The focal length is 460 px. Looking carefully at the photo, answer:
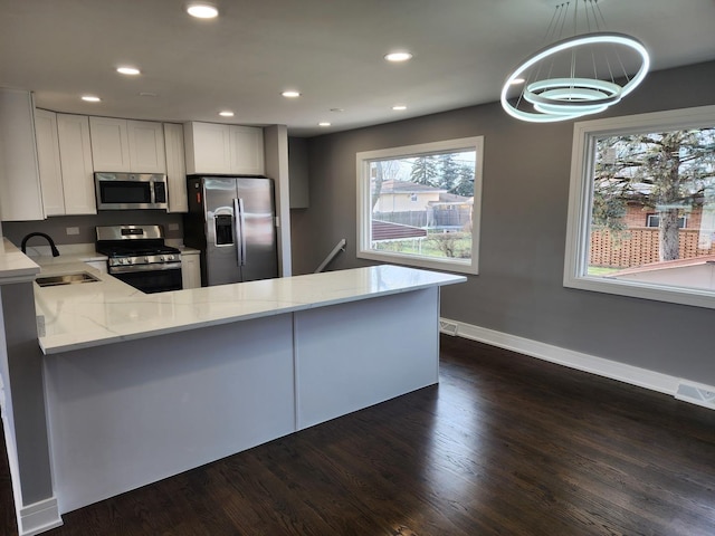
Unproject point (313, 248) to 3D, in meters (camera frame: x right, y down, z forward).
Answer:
(-0.68, -0.30, 7.03)

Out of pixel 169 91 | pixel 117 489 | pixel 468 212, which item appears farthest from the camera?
pixel 468 212

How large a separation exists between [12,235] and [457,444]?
15.6 feet

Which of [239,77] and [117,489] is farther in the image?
[239,77]

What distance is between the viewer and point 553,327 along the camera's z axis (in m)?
4.17

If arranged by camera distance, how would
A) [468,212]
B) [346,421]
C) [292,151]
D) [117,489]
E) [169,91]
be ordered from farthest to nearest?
[292,151], [468,212], [169,91], [346,421], [117,489]

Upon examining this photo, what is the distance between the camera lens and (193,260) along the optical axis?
539cm

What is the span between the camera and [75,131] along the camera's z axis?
187 inches

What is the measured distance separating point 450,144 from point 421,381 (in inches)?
101

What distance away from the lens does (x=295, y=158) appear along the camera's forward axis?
22.3 ft

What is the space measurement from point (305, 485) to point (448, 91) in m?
3.19

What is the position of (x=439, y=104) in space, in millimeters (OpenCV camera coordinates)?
(797, -1589, 4449)

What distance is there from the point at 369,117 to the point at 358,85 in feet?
5.14

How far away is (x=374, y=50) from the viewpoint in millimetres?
2781

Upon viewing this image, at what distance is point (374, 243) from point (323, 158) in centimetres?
152

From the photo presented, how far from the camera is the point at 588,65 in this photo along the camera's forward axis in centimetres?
316

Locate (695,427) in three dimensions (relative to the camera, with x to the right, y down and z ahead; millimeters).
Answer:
(2196, 1035, 2979)

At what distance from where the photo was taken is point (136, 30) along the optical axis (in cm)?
242

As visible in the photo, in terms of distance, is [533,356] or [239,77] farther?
[533,356]

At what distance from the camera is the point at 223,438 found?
2.63 meters

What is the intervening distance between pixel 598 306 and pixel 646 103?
1.62m

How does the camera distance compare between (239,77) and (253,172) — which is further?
(253,172)

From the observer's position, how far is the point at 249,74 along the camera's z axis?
10.8ft
